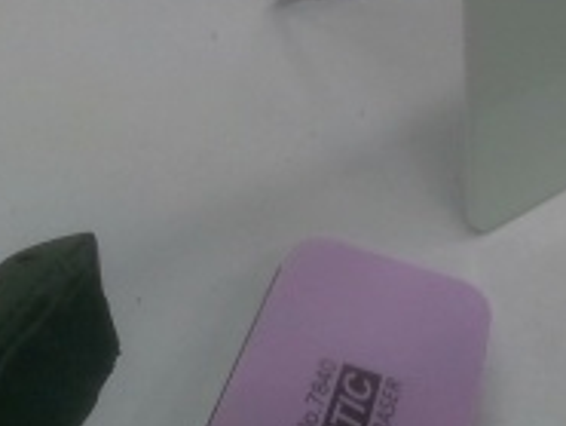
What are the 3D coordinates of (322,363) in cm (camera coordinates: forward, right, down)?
(14.3, 0.9, 3.2)

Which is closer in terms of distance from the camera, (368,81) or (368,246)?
(368,246)

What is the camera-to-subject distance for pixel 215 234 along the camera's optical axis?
7.88 inches

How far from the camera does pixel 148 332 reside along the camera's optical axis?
17.8cm

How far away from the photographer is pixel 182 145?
0.22 metres

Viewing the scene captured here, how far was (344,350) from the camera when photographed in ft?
0.47

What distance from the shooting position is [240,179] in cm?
21.6

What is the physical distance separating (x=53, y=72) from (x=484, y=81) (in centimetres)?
15.4

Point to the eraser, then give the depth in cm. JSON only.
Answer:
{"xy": [338, 421], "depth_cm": 13.4}

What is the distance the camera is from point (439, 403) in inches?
5.44

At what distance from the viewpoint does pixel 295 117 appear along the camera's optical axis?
0.774ft

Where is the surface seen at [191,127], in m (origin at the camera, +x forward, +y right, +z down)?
(0.230, -0.031, -0.029)

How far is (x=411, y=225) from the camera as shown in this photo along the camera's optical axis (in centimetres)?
20.6

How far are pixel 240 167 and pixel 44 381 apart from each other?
14.8 cm

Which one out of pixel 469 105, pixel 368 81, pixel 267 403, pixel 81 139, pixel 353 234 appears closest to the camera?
pixel 267 403

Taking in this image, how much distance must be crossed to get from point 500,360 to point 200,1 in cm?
18.8

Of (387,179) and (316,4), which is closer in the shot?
(387,179)

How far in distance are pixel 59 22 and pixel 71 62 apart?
0.03m
